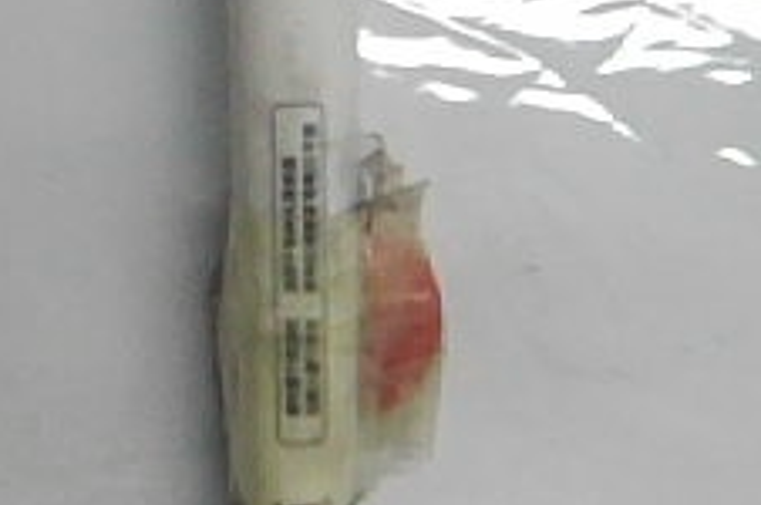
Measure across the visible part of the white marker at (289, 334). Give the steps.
Actual span ≈ 1.7 cm
Edge pixels: (223, 334), (358, 334)
Apparent span = 358 − 223 = 135 px
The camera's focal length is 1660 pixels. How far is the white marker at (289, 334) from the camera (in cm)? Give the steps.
Depth = focal length × actual span / apparent span = 1660 × 1.7 / 135 = 20.9 cm
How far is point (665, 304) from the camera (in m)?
0.236
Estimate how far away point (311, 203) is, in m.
0.200
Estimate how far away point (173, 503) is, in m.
0.236
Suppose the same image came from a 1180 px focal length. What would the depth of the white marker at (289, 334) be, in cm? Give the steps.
Depth = focal length × actual span / apparent span = 1180 × 1.7 / 135 = 14.9 cm
